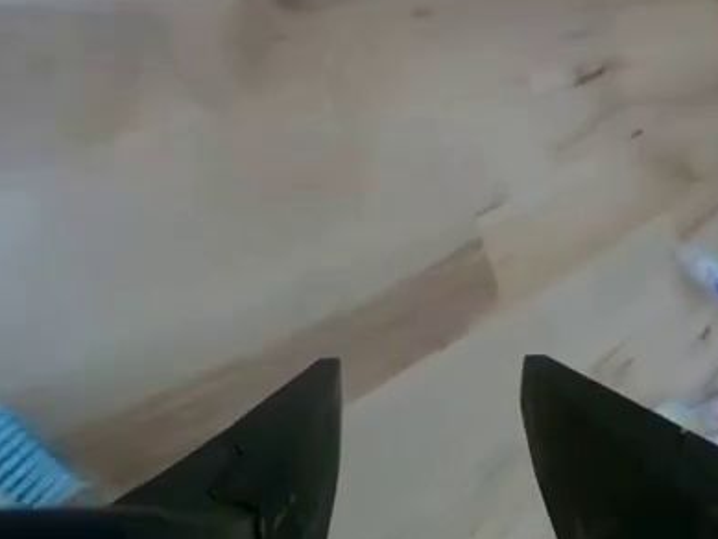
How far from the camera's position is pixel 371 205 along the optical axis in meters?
0.203

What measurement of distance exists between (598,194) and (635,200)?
32mm

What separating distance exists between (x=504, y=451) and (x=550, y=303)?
6.6 centimetres

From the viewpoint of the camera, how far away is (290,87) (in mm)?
191

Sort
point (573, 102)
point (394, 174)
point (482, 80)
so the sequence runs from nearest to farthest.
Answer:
point (394, 174)
point (482, 80)
point (573, 102)

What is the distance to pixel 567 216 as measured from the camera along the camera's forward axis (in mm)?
265

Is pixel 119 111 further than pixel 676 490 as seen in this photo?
Yes

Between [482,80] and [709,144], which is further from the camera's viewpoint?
[709,144]

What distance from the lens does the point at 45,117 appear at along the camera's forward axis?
0.489 ft

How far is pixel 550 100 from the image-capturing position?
269 mm

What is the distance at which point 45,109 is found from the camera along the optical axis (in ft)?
0.490

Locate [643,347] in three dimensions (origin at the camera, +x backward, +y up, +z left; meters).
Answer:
(-0.288, -0.039, -0.140)

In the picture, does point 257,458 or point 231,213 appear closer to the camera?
point 257,458

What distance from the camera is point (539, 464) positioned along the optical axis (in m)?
0.096

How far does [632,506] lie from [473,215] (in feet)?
0.558

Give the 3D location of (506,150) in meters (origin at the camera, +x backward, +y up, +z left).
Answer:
(-0.247, 0.050, -0.062)

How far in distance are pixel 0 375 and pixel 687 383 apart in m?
0.309

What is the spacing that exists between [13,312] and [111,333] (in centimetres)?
2.2

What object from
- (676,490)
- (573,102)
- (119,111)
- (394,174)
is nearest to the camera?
(676,490)

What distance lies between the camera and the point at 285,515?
65 millimetres

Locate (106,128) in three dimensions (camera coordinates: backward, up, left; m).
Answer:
(-0.157, 0.037, 0.065)

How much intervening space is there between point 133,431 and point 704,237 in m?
0.325

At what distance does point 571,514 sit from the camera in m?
0.085
